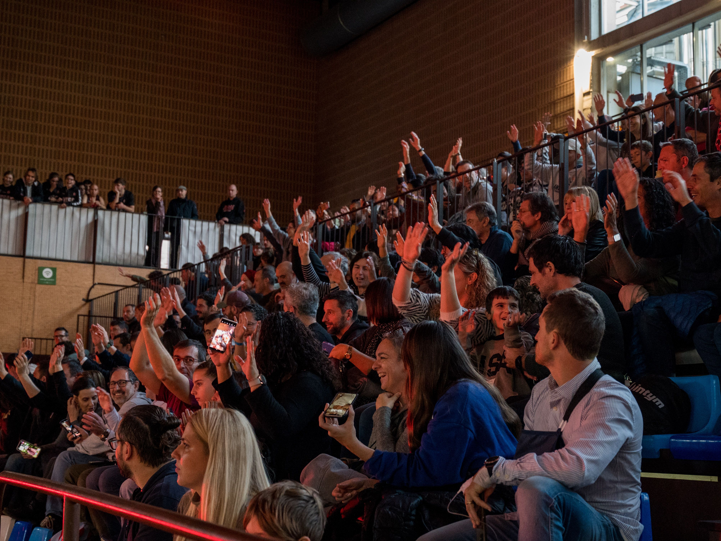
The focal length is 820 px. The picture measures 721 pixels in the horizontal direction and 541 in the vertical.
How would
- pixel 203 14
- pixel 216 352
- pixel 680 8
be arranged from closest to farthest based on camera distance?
pixel 216 352 → pixel 680 8 → pixel 203 14

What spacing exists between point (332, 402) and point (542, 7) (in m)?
10.7

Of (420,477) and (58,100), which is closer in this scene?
(420,477)

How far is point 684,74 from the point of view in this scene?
10.5m

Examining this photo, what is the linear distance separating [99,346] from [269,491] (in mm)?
6573

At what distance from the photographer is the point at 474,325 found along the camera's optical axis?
13.7 ft

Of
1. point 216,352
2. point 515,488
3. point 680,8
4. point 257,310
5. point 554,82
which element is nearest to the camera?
point 515,488

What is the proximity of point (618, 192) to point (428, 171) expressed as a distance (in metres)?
3.60

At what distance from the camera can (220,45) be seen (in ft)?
60.1

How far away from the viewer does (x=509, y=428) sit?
311 cm

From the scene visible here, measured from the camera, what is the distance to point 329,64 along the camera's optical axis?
18571 millimetres

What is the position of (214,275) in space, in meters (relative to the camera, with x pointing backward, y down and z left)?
(-12.41, 0.08, 2.21)

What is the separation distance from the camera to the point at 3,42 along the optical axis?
54.2 ft

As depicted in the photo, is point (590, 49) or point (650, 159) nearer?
point (650, 159)

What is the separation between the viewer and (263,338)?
3.94 meters

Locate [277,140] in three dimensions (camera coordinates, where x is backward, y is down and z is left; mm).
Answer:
(-18600, -2942, 1890)

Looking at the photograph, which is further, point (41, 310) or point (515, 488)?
point (41, 310)

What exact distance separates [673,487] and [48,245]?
42.6 ft

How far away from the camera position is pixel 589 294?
262cm

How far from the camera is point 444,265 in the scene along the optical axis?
4.31 m

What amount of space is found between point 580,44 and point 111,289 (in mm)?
8951

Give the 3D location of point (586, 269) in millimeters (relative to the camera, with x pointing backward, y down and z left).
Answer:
(-4895, -8, -1354)

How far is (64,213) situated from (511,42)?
8.07m
